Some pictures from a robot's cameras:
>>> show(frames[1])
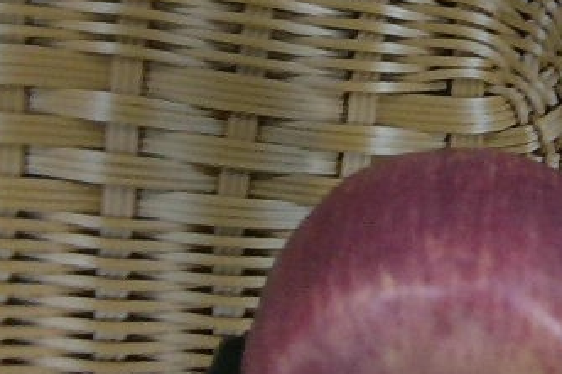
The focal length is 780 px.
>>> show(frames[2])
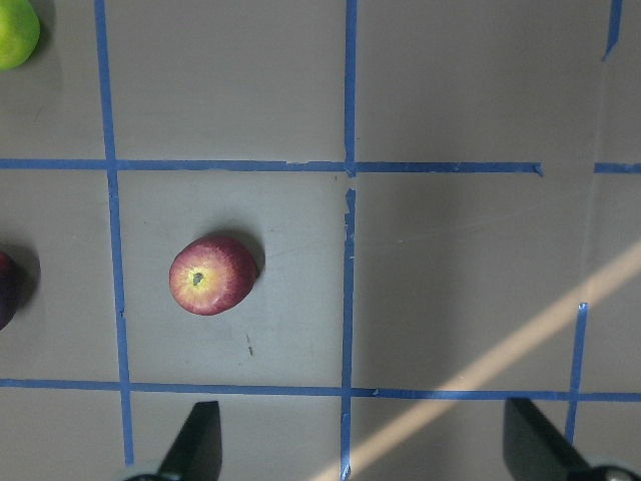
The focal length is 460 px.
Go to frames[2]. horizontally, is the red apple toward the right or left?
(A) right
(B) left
B
